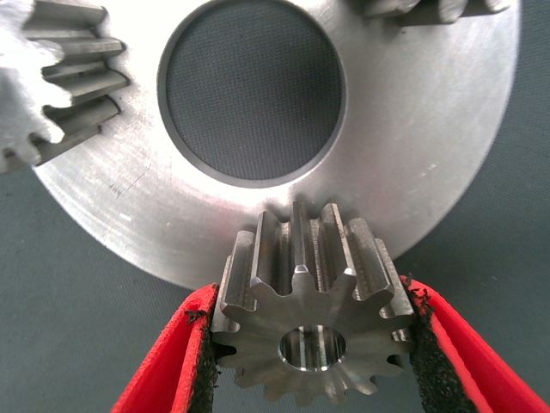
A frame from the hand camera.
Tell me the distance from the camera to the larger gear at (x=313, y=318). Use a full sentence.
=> The picture puts the larger gear at (x=313, y=318) at a depth of 75 mm.
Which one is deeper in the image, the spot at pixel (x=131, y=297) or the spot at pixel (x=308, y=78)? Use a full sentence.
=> In terms of distance to the camera, between the spot at pixel (x=308, y=78) and the spot at pixel (x=131, y=297) the larger belongs to the spot at pixel (x=131, y=297).
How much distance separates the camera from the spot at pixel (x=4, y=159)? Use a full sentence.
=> The distance from the camera to the spot at pixel (x=4, y=159) is 67 mm.
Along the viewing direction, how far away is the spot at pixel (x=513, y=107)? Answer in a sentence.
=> The camera's distance to the spot at pixel (x=513, y=107) comes out to 93 mm.
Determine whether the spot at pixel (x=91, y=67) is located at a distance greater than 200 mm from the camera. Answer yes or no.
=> no
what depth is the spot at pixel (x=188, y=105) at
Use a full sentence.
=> The range from the camera to the spot at pixel (x=188, y=105) is 94 mm.
